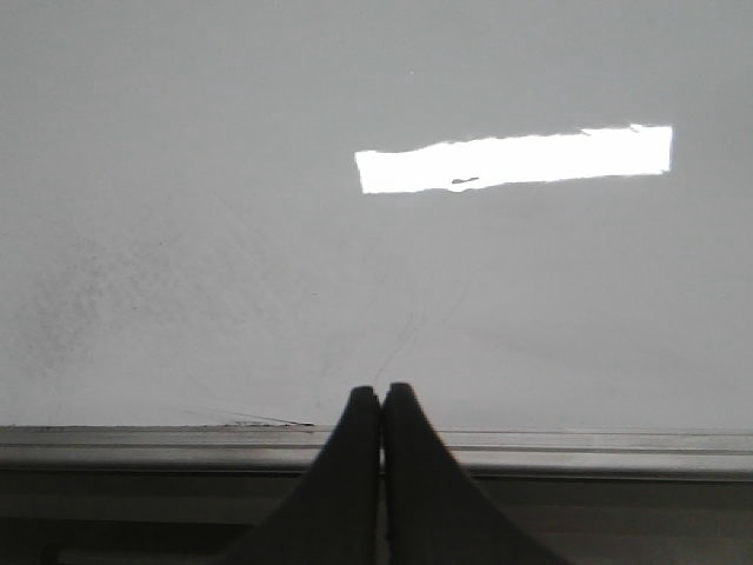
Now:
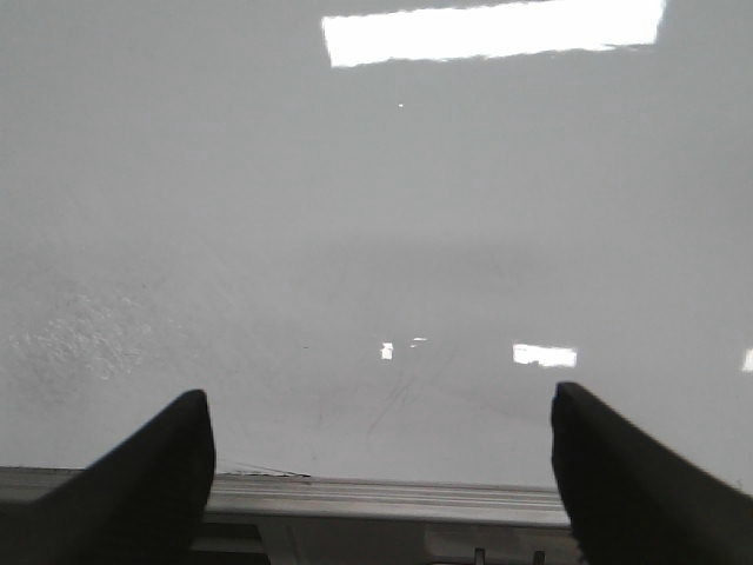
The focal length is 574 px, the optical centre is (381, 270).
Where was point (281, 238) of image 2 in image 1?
[295, 193]
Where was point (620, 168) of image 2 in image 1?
[620, 114]
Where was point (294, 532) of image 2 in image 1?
hidden
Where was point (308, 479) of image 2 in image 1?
[311, 428]
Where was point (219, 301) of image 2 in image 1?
[231, 254]
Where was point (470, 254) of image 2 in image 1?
[478, 198]
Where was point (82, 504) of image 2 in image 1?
on the gripper
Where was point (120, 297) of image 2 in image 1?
[136, 254]
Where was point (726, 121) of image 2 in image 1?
[717, 68]
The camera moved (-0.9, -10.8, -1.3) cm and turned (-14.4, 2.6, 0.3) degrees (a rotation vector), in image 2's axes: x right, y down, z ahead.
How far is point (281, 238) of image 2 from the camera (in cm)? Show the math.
In image 1: (295, 193)
Lens distortion: small
Without the rotation = (295, 193) rotated by (14.4, -2.6, -0.3) degrees = (260, 37)
Disparity in y = 37 - 238 = -201 px
Pixels from centre = 37 - 270 = -233 px
Depth = (focal length × move down - pixels from centre × move ahead) / disparity = (574 × (-10.8) - (-233) × (-1.3)) / (-201) = (-6199.2 - 302.9) / (-201) = -6502.1 / (-201) = 32.3 cm
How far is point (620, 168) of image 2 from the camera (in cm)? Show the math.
In image 1: (620, 114)
Lens distortion: small
Without the rotation = (620, 114) rotated by (14.4, -2.6, -0.3) degrees = (613, -53)
Disparity in y = -53 - 168 = -221 px
Pixels from centre = -53 - 270 = -323 px
Depth = (focal length × move down - pixels from centre × move ahead) / disparity = (574 × (-10.8) - (-323) × (-1.3)) / (-221) = (-6199.2 - 419.9) / (-221) = -6619.1 / (-221) = 30.0 cm
